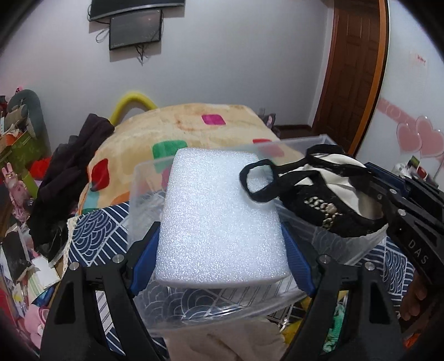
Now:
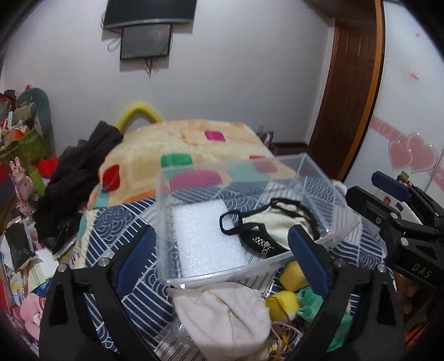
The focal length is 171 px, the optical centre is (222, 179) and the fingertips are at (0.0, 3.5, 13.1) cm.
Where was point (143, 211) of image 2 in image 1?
[125, 218]
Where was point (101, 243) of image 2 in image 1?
[80, 259]
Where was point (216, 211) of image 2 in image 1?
[213, 211]
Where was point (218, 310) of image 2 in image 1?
[222, 356]
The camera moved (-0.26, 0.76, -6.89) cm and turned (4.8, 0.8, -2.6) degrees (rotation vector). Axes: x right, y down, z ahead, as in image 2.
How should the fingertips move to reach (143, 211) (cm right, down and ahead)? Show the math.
Match in image 1: (125, 218)
Lens distortion: too large to triangulate
Depth ~ 25.8 cm
Right of the camera ~ -13.0 cm
Down from the camera ~ 5.3 cm
Offset = (right, down, depth) - fingertips = (-13.0, 5.3, 25.8) - (0.0, 3.5, 13.1) = (-13.0, 1.8, 12.7) cm
Between the fingers? no
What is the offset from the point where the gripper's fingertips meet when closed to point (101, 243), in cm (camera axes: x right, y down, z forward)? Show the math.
Match in image 1: (80, 259)
Lens distortion: too large to triangulate
Depth ~ 20.4 cm
Right of the camera ~ -18.9 cm
Down from the camera ~ 9.9 cm
Offset = (right, down, depth) - fingertips = (-18.9, 9.9, 20.4) - (0.0, 3.5, 13.1) = (-18.9, 6.4, 7.3) cm
Between the fingers? no
